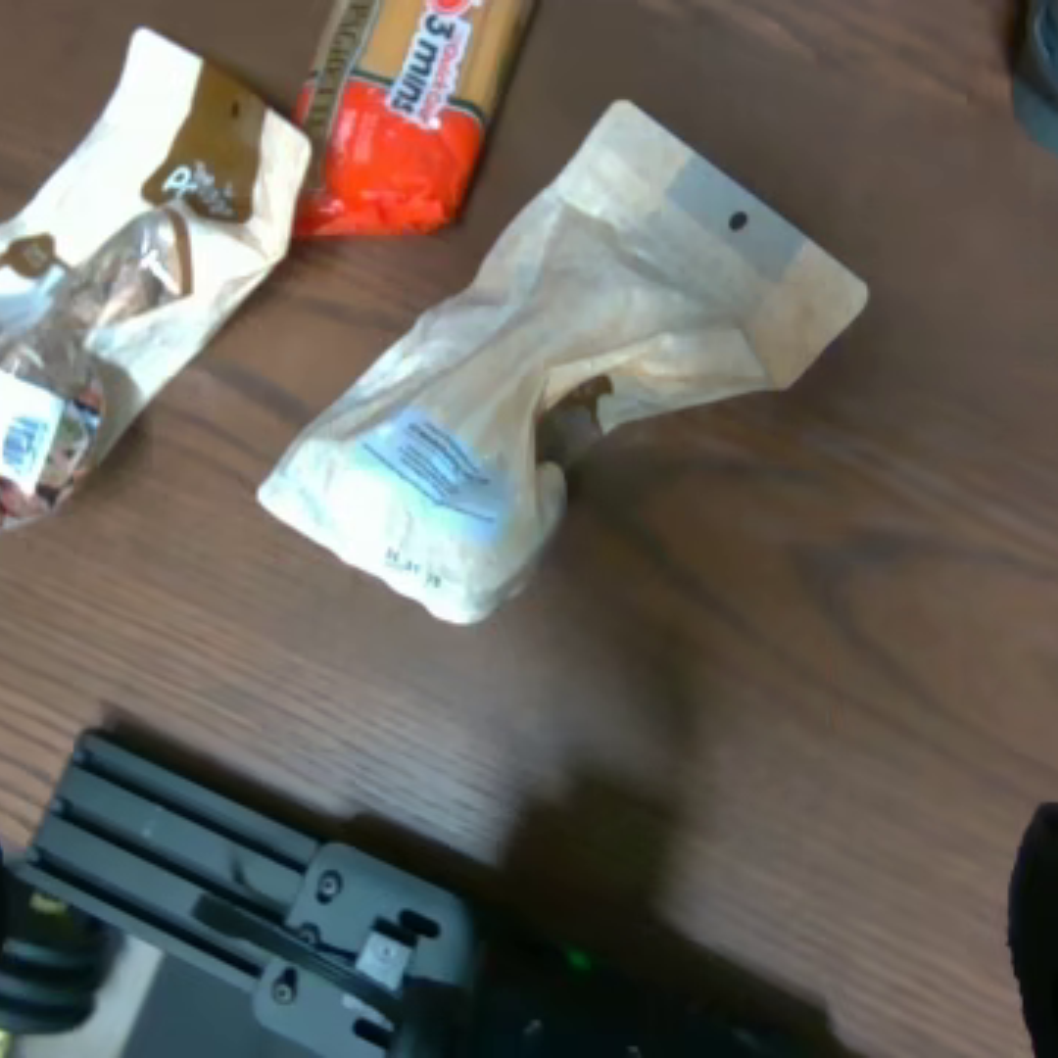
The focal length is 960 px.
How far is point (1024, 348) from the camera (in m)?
0.39
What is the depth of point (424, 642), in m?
0.39
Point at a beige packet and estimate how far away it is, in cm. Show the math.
Position in the image: (656, 304)
Opposite edges: (385, 580), (749, 195)
Size in the image = √((749 − 385)² + (580 − 195)²) = 530 px
Real size ≈ 20.7 cm
Distance from the camera = focal length × real size ÷ size in the image = 960 × 20.7 ÷ 530 = 37.5 cm
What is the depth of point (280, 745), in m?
0.38
